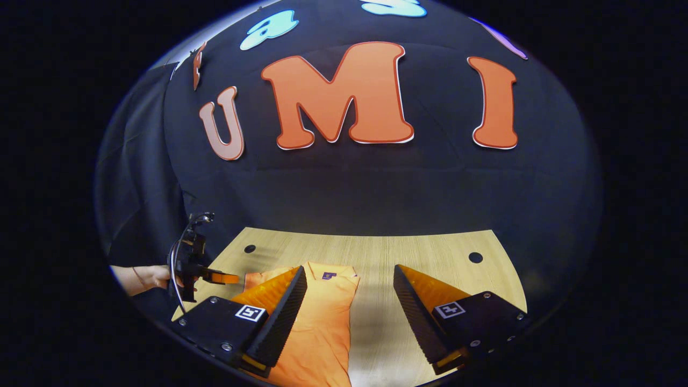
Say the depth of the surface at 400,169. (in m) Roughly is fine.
approximately 0.42 m
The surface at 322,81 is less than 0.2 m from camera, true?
nope
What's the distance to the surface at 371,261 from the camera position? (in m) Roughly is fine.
approximately 0.51 m
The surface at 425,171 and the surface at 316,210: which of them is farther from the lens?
the surface at 316,210
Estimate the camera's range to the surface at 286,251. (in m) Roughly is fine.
approximately 0.59 m
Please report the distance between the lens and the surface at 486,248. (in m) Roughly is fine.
approximately 0.43 m
